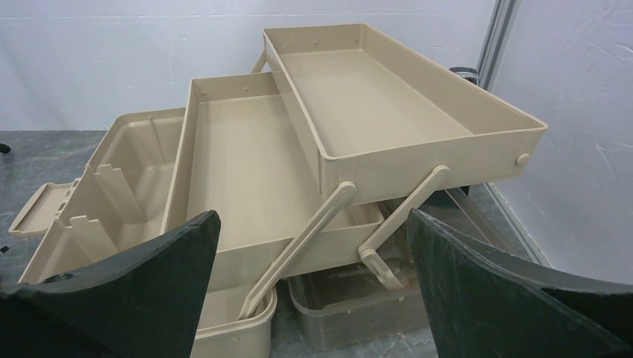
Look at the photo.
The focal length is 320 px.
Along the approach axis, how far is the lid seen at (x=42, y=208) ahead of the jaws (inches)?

approx. 5.1 inches

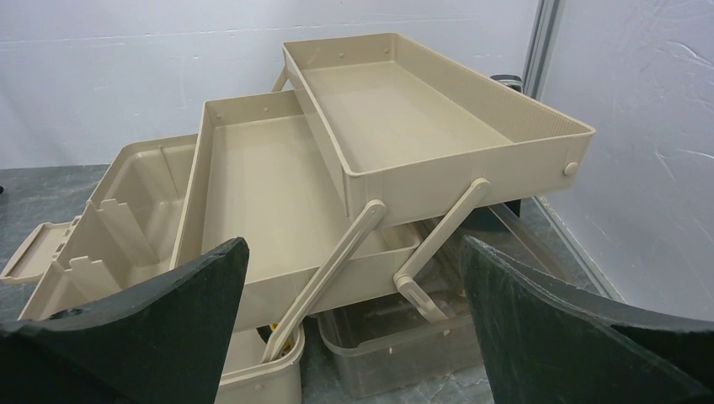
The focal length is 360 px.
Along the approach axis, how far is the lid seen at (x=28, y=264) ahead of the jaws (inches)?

approx. 3.8 inches

